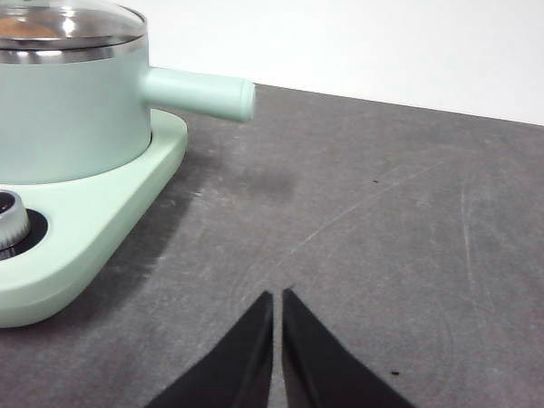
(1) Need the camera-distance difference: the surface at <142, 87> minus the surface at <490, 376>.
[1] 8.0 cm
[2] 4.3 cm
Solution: [2]
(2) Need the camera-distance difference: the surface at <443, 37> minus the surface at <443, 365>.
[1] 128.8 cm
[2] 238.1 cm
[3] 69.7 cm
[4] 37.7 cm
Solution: [4]
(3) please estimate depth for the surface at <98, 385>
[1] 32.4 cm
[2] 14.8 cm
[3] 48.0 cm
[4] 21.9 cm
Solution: [4]
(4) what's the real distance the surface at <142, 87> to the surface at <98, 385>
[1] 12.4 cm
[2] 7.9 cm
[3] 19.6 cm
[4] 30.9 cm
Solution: [3]
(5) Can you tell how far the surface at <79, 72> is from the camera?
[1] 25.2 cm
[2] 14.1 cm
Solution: [1]
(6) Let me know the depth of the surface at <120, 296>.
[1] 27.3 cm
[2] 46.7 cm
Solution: [1]
